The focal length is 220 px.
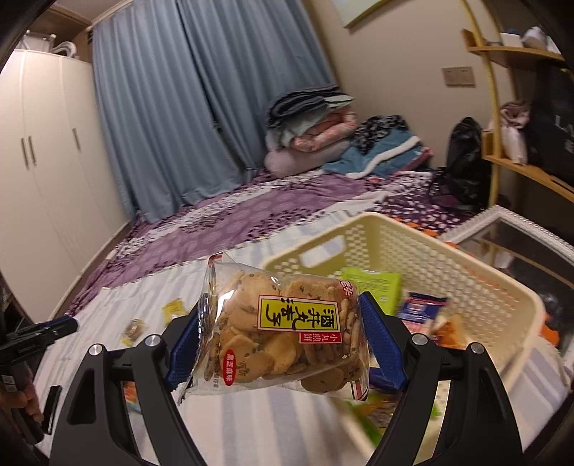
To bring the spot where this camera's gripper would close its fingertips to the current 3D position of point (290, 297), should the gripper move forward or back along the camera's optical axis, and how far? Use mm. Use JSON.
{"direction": "back", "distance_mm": 36}

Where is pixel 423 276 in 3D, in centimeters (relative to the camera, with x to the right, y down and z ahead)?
(17.8, 5.1, 24.4)

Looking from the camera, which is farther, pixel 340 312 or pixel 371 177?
pixel 371 177

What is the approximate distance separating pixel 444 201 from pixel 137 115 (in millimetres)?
1875

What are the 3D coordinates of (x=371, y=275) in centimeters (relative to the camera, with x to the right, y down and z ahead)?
(11.8, 5.4, 28.7)

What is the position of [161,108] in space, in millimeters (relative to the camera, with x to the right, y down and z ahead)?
(-891, -913, 1198)

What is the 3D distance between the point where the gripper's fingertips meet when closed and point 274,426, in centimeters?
17.8

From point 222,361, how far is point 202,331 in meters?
0.016

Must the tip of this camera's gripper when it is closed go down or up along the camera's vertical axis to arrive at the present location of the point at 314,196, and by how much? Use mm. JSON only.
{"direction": "up", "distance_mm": 217}

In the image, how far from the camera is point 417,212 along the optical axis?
0.643m

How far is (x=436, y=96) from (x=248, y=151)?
4.151ft

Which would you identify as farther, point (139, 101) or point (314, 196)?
point (139, 101)

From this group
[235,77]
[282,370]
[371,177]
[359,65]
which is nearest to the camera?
[282,370]

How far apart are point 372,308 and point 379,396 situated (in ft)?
0.463

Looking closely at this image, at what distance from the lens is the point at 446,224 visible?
54.7 cm

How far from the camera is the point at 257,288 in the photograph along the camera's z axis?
95mm

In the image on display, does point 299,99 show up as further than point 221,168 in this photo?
No

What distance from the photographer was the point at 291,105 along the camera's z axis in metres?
1.113

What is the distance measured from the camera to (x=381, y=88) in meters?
1.045

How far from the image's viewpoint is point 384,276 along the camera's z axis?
279 mm

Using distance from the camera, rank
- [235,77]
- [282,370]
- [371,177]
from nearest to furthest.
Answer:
[282,370] → [371,177] → [235,77]

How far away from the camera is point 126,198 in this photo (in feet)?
4.354

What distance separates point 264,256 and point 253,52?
1618 millimetres

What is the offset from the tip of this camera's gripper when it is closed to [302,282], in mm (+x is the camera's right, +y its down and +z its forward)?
(7, -15, -28)

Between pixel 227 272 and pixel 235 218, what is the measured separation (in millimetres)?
969

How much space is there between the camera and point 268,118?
1174mm

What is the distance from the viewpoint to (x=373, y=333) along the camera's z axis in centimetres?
8.7
